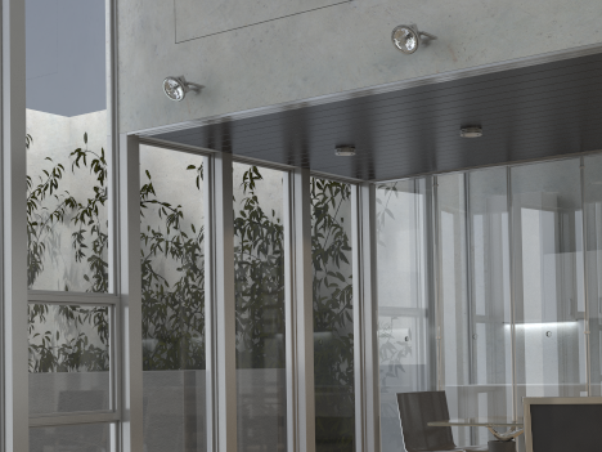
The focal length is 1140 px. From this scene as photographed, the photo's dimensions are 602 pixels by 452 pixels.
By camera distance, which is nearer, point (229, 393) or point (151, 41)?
point (151, 41)

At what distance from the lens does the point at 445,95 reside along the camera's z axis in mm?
6762

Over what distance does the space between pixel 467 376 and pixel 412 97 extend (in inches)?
123

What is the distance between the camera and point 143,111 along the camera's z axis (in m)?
7.72

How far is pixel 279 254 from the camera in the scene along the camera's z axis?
9.08 m

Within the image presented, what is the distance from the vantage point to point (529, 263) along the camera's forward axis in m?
8.88

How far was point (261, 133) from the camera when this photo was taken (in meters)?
7.83

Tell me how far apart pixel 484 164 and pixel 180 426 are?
3165 millimetres

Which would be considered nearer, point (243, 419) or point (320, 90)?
point (320, 90)

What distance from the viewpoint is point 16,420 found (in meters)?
6.90

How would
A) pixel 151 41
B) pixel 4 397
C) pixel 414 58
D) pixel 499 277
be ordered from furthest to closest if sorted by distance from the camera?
pixel 499 277 > pixel 151 41 > pixel 4 397 > pixel 414 58

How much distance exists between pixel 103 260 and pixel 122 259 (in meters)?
0.13

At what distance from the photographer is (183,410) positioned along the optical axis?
811 cm

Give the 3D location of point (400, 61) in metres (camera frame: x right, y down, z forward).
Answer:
(0.56, -0.92, 6.43)

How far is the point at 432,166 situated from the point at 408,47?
3.07 metres

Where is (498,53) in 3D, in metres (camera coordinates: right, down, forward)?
(1.04, -0.91, 6.03)

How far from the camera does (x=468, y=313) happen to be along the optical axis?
9170mm

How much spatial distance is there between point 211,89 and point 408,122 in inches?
50.6

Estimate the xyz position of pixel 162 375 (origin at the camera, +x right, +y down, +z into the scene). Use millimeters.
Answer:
(-958, 1040, 7993)

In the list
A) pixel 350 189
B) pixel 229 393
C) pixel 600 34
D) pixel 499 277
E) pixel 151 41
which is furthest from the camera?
pixel 350 189

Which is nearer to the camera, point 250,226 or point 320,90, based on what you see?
point 320,90

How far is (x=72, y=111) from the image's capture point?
7619 mm

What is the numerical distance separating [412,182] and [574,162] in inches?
59.3
